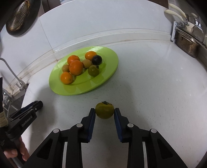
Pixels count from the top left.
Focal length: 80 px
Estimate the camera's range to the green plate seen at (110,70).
about 18.5 cm
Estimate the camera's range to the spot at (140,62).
about 21.4 cm
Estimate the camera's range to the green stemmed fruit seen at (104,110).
about 11.1 cm
